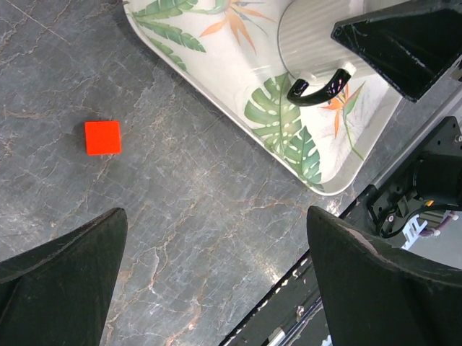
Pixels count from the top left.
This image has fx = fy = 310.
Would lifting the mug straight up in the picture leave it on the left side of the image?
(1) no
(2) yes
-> 1
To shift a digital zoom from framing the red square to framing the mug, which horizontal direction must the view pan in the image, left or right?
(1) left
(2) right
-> 2
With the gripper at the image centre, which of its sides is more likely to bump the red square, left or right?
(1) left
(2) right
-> 1
